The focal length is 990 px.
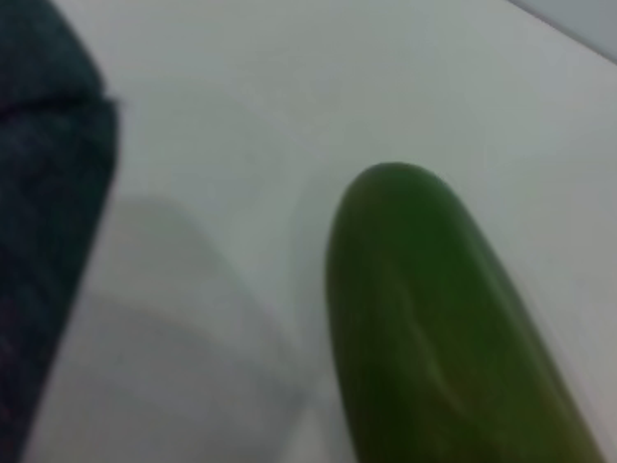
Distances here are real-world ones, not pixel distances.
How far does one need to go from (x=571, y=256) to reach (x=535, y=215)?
0.016 meters

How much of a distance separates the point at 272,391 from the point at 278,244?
0.043m

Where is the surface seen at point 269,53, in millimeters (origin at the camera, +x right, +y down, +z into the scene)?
(-12, -56, 310)

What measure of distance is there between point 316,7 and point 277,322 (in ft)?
0.400

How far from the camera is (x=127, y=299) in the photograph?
0.251 m

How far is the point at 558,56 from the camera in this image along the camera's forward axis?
1.022ft

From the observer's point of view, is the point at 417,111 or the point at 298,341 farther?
the point at 417,111

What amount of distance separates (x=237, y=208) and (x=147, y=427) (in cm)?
6.7

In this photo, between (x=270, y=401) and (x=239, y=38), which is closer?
(x=270, y=401)

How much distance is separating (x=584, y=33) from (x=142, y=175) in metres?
0.145

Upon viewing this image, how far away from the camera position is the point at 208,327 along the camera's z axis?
0.810ft

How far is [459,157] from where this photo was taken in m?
0.290

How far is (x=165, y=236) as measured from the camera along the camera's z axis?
26.3 centimetres

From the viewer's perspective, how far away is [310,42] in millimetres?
315

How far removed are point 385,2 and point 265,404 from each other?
0.151m

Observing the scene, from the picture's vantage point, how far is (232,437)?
230mm

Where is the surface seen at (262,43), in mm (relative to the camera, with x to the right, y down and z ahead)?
(-15, -59, 313)

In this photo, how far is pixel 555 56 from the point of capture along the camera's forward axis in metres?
0.311

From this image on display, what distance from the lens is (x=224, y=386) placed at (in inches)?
9.35

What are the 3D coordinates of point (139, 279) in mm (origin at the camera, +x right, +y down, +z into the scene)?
(-43, 12, 255)

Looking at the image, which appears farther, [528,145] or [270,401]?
[528,145]
